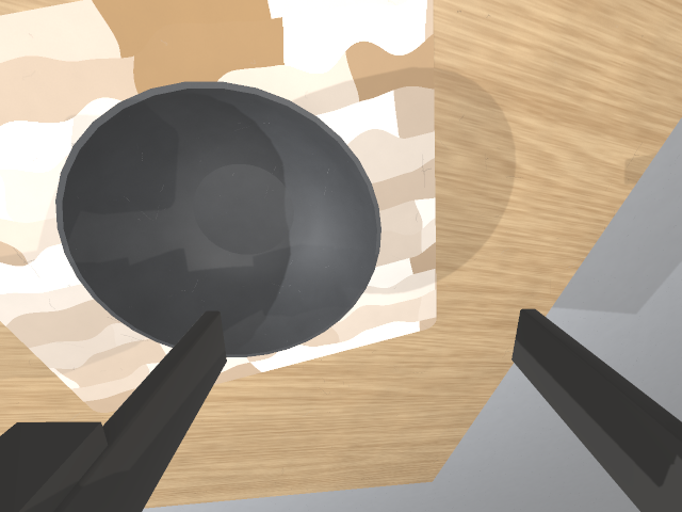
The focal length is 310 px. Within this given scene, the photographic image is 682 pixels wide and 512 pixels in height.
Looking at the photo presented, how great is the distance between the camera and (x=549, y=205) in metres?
0.312

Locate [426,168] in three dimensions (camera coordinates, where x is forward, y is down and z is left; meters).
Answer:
(0.269, -0.076, -0.074)

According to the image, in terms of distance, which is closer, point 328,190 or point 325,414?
point 328,190

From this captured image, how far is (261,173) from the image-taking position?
0.243 metres

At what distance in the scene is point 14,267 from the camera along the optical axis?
25.1 centimetres

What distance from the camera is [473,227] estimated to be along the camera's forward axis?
1.016 feet

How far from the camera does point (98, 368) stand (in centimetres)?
31.6

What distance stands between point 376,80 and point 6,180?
0.889 ft

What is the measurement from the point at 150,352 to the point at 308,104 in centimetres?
28.3

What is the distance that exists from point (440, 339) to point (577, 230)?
19.1 cm

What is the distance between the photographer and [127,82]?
20.3 cm

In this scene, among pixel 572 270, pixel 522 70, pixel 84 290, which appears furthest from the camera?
pixel 572 270

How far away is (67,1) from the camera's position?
18.0 cm

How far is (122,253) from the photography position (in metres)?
0.219

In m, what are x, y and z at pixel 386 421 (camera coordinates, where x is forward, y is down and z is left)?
(0.457, 0.242, -0.066)

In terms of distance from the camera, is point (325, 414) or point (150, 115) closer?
point (150, 115)

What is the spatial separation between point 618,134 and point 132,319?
432 millimetres
